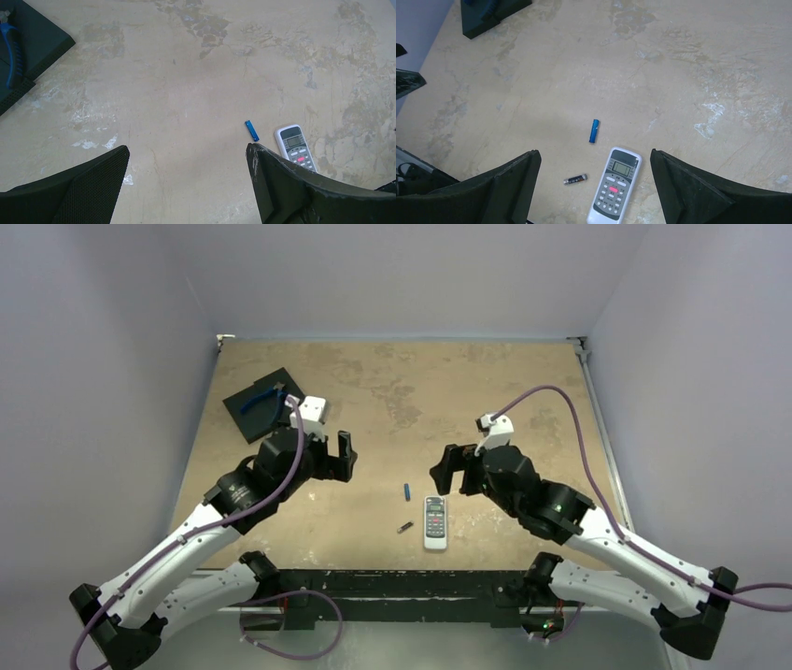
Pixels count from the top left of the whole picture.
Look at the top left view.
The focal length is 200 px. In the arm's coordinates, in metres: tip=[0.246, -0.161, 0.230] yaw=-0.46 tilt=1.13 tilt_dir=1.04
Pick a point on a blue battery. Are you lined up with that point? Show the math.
Blue battery: at (252, 131)
Where the gripper would land if it went straight down: (177, 161)
Error right in the image ≈ 0.139 m
Error up in the image ≈ 0.057 m
Image right, in the arm's axes = (cos(yaw), sin(yaw)) = (cos(-0.46), sin(-0.46)) = (0.896, -0.444)
Image up, in the arm's axes = (-sin(yaw), cos(yaw)) = (0.444, 0.896)
Move = error right × image right + error up × image up = 0.139 × (0.896, -0.444) + 0.057 × (0.444, 0.896) = (0.150, -0.011) m
Target = tip + move = (0.246, -0.161) + (0.150, -0.011) = (0.396, -0.172) m
Distance to move = √(0.150² + (-0.011)²) = 0.150 m
Lined up (within 0.02 m)? 0.150 ≥ 0.02, so no
